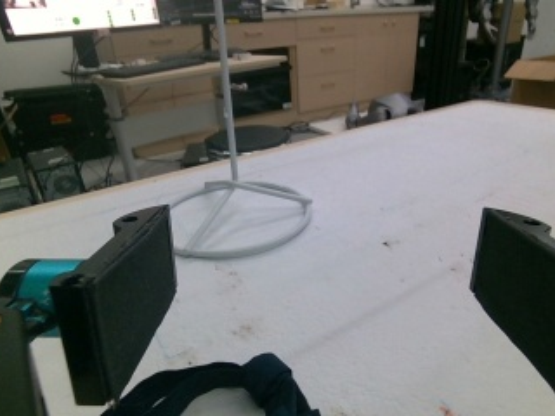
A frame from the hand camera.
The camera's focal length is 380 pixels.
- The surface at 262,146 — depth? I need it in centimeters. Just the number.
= 123.5
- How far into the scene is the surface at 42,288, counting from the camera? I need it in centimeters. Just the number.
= 7.6
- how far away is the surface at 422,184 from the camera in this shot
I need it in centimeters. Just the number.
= 37.3
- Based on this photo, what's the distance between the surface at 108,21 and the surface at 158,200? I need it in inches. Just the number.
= 57.4
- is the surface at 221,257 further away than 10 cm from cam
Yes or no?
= Yes
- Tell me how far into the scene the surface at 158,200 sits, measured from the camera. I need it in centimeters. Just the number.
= 38.0
